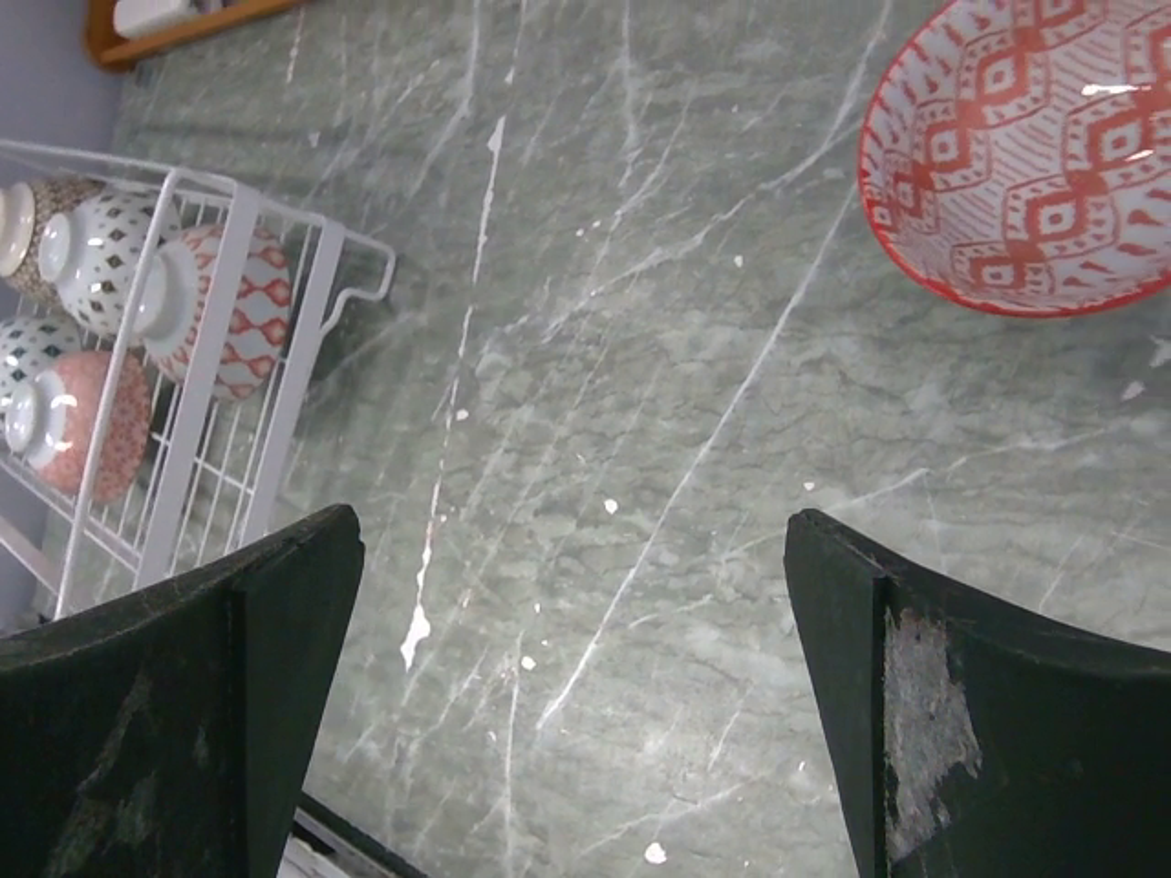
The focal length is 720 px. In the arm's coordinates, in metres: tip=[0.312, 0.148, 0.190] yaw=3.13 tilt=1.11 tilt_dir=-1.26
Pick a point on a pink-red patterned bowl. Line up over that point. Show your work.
Pink-red patterned bowl: pixel (1014, 150)
Going straight down, the gripper lands at: (826, 523)
Error right in the image ≈ 0.079 m
Error up in the image ≈ 0.138 m
Image right, in the arm's axes = (cos(yaw), sin(yaw)) = (cos(3.13), sin(3.13)) = (-1.000, 0.012)
Image up, in the arm's axes = (-sin(yaw), cos(yaw)) = (-0.012, -1.000)
Move = error right × image right + error up × image up = 0.079 × (-1.000, 0.012) + 0.138 × (-0.012, -1.000) = (-0.081, -0.137) m
New position = tip + move = (0.312, 0.148) + (-0.081, -0.137) = (0.231, 0.011) m
Distance to move = √((-0.081)² + (-0.137)²) = 0.159 m
Already lined up (within 0.02 m)? 0.159 ≥ 0.02, so no
